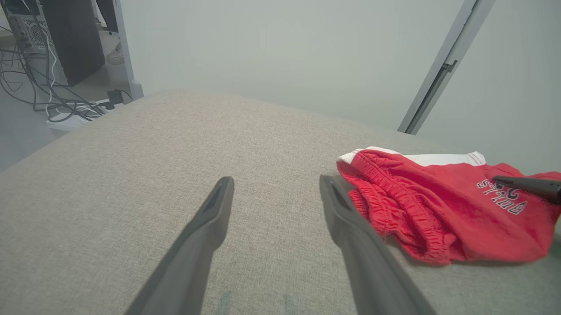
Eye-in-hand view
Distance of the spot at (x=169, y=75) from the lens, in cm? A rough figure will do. 74 centimeters
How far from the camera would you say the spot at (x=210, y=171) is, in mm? 255 millimeters
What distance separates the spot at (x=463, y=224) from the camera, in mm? 203 millimeters
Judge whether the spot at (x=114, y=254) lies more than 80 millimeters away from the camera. yes
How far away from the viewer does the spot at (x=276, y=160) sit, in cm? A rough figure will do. 29 centimeters
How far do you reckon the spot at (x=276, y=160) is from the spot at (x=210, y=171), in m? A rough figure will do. 0.08 meters
